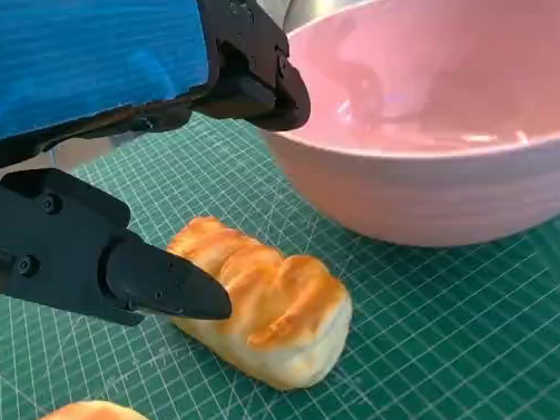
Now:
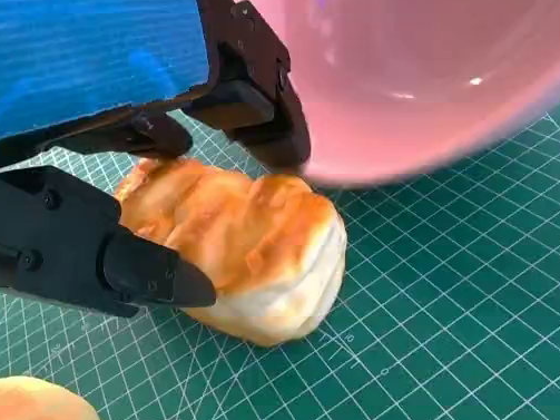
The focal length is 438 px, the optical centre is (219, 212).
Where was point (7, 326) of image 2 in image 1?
[63, 359]
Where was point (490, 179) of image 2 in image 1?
[465, 260]
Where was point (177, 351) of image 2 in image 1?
[217, 386]
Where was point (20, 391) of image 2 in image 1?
[108, 411]
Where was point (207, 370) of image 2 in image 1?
[244, 402]
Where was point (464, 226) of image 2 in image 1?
[445, 297]
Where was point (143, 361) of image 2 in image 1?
[189, 393]
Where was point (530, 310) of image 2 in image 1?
[492, 365]
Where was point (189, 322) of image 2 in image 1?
[224, 363]
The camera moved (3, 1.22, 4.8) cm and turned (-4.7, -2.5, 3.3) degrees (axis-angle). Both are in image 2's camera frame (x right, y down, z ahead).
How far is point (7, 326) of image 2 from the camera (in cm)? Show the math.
In image 1: (63, 359)
Lens distortion: small
With the camera's turn undone = (63, 359) rotated by (4.7, 2.5, -3.3) degrees = (95, 326)
Parallax in x = 95 - 7 = 88 px
Pixels from centre = 95 - 219 = -124 px
Depth = (focal length · move right - pixels from centre · move ahead) / parallax = (438 · 3 - (-124) · 4.8) / 88 = (1314 - (-595.2)) / 88 = 1909.2 / 88 = 21.7 cm
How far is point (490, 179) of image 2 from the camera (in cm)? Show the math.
In image 1: (465, 260)
Lens distortion: small
With the camera's turn undone = (465, 260) rotated by (4.7, 2.5, -3.3) degrees = (491, 210)
Parallax in y = 210 - 179 = 31 px
Pixels from centre = 210 - 212 = -2 px
Depth = (focal length · move down - pixels from centre · move ahead) / parallax = (438 · 1.22 - (-2) · 4.8) / 31 = (534.36 - (-9.6)) / 31 = 543.96 / 31 = 17.5 cm
